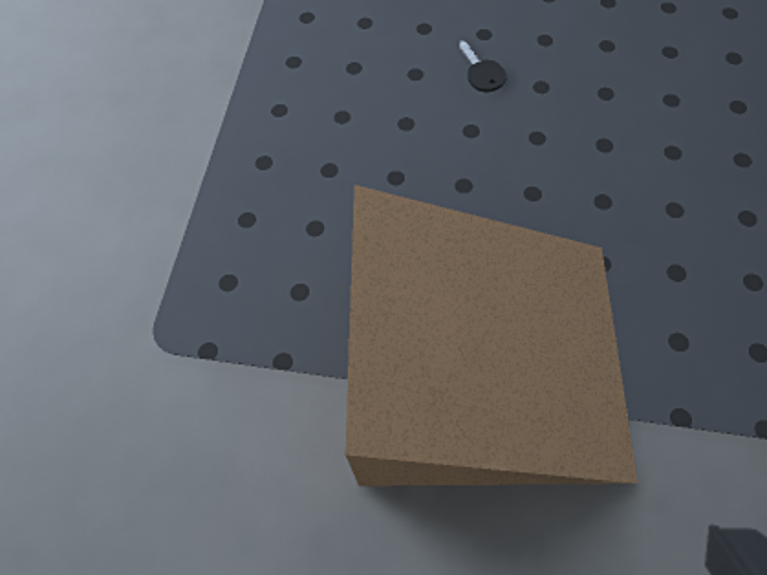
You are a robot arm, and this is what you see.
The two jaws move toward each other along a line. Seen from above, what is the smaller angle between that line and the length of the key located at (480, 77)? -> 62°
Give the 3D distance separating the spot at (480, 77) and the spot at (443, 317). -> 20.3cm
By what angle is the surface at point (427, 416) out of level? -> 27°
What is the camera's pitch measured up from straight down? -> 25°
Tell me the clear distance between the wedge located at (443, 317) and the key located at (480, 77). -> 12.0cm
